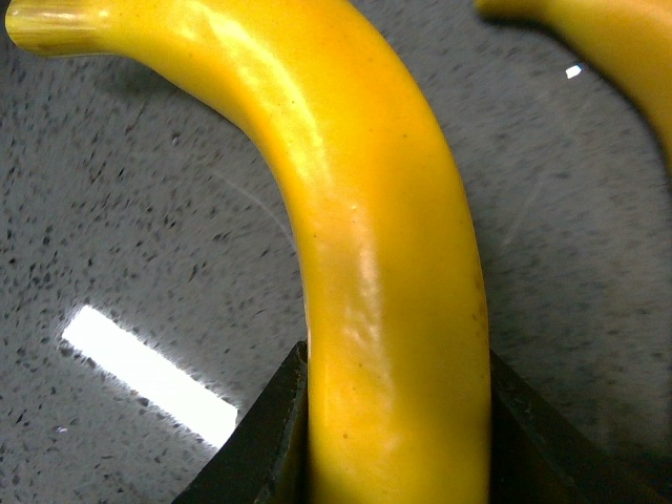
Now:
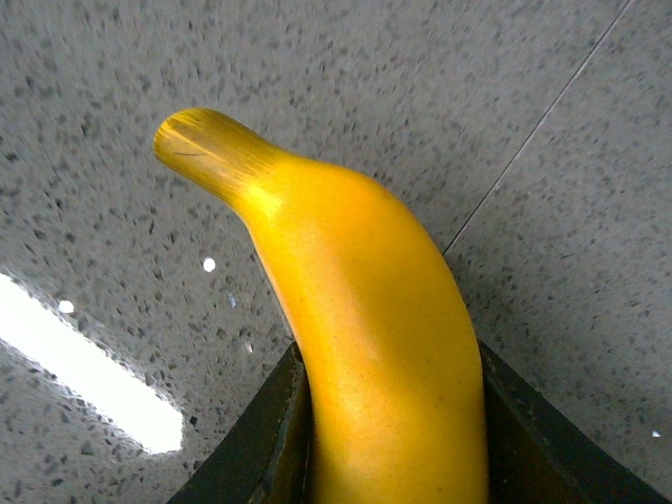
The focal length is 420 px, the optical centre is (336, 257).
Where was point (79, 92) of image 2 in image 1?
out of view
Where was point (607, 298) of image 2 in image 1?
out of view
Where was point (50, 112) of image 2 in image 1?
out of view
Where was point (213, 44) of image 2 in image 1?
out of view
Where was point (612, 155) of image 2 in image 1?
out of view
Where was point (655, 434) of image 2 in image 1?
out of view
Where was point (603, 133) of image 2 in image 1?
out of view
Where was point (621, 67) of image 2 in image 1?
out of view
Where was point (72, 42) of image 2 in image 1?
out of view
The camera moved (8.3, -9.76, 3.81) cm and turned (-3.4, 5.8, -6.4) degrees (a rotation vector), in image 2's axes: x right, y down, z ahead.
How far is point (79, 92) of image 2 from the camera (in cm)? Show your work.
Match in image 1: out of view, so can't triangulate
Depth ≈ 11.8 cm
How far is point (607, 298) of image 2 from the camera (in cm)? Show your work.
Match in image 1: out of view, so can't triangulate
Depth ≈ 13.5 cm
